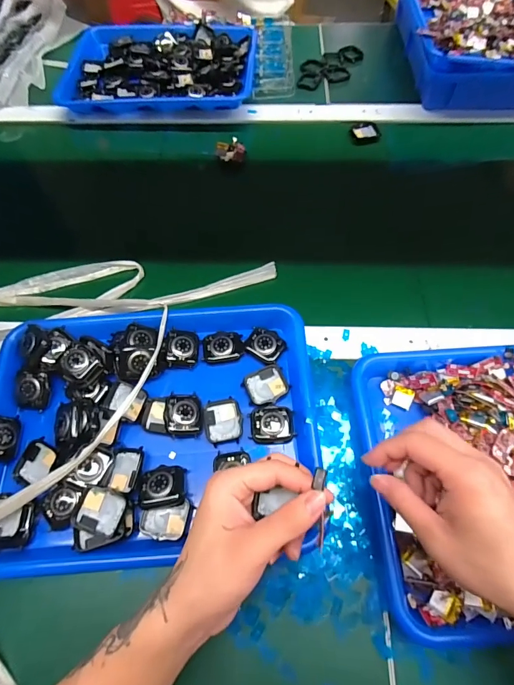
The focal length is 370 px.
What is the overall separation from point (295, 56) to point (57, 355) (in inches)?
27.09

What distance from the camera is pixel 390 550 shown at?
0.32 m

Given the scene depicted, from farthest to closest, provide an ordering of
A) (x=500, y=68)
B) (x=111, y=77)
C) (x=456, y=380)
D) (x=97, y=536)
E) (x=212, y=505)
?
(x=111, y=77)
(x=500, y=68)
(x=456, y=380)
(x=97, y=536)
(x=212, y=505)

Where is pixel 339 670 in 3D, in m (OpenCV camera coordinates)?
(0.067, 0.269, 0.303)

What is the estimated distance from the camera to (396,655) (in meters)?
0.31

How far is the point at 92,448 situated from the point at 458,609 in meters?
0.34

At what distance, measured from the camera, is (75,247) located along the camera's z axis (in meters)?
1.24

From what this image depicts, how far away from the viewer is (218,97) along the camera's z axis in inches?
23.70

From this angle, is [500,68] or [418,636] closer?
[418,636]

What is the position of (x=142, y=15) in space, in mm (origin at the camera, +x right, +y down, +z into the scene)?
(-465, -1329, 1503)

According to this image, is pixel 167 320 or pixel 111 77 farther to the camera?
pixel 111 77

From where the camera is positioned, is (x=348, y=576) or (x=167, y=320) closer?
(x=348, y=576)

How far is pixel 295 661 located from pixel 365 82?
0.84 meters

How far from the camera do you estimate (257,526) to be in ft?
0.78

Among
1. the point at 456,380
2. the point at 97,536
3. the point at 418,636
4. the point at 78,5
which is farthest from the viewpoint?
the point at 78,5

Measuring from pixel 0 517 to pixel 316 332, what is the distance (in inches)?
14.03

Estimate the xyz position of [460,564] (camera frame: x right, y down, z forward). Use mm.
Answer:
(128, 139, 233)

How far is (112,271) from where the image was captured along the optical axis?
484mm

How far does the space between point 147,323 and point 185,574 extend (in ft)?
0.85

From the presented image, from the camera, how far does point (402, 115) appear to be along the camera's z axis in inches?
24.23

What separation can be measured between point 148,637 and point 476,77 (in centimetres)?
79.2

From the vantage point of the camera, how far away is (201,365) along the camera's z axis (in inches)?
16.40

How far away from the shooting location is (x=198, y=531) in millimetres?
247
